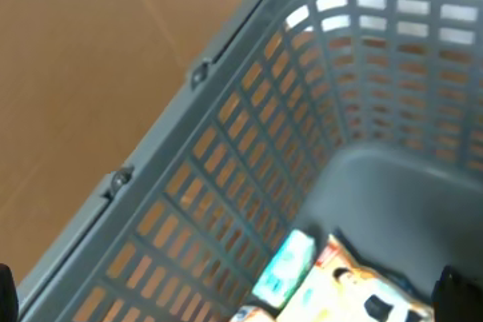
Which way, left or right, should the robot turn its wrist to bring the orange packet at (332, 317) to the middle of the picture? right
Is 'go left' good advice for getting the gripper to the orange packet at (332, 317), judging by the camera view? no
